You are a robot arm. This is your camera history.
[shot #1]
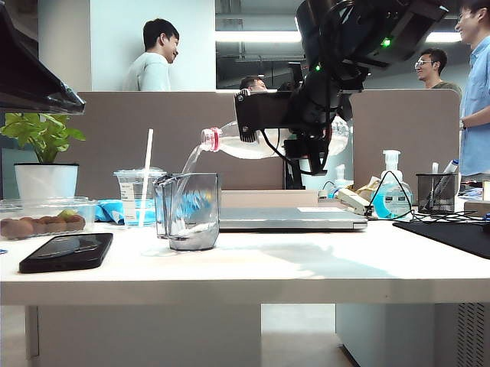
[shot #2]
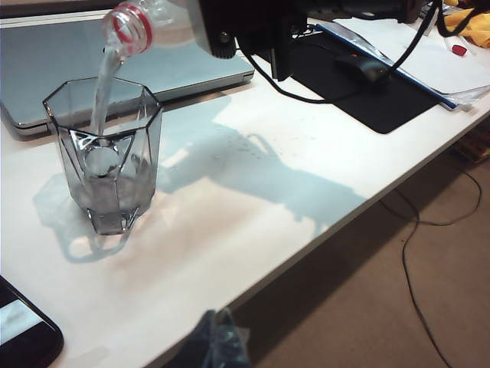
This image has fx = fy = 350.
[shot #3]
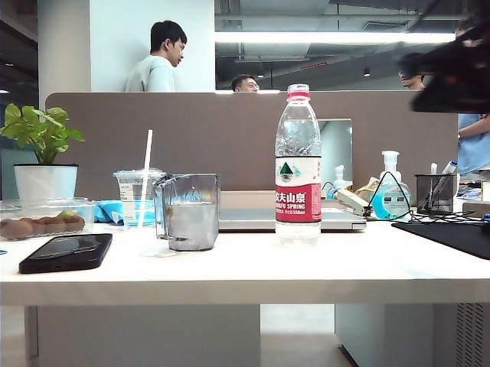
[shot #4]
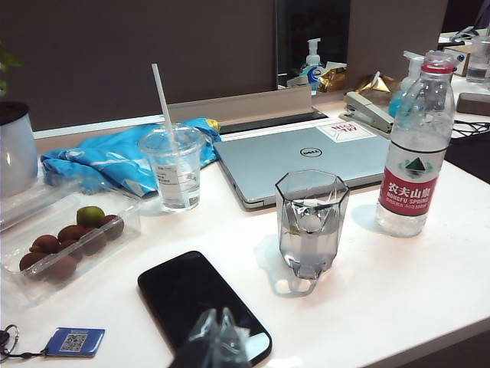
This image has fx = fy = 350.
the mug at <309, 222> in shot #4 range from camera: 34.4 centimeters.
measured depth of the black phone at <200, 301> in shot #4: 36.9 centimeters.
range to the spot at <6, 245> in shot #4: 46.9 centimeters.
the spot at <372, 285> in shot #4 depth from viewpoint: 39.3 centimeters.
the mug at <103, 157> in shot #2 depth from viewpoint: 23.3 centimeters.
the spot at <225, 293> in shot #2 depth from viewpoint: 28.0 centimeters.
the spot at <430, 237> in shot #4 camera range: 45.9 centimeters.
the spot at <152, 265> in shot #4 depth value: 43.2 centimeters.
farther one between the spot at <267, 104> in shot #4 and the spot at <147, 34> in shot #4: The spot at <267, 104> in shot #4.
